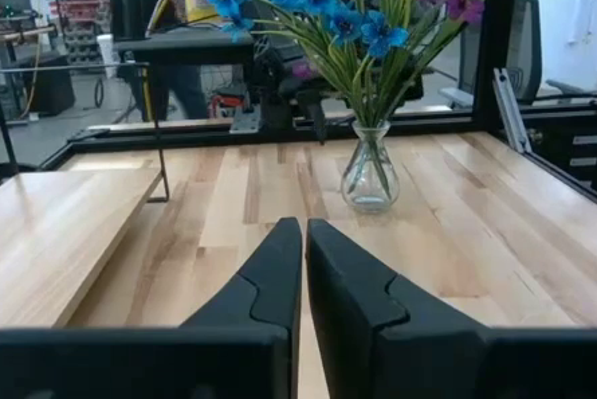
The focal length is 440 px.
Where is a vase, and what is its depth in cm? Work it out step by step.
Position in the image: (369, 182)
Endpoints: (347, 168), (394, 166)
Apparent size = sqrt((394 - 347)^2 + (168 - 166)^2) = 47 px
Physical size ≈ 5.8 cm
Distance = focal length * physical size / apparent size = 440 * 5.8 / 47 = 54.3 cm
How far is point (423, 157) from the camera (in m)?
0.716
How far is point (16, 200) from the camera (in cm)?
55.7
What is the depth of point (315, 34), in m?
0.495
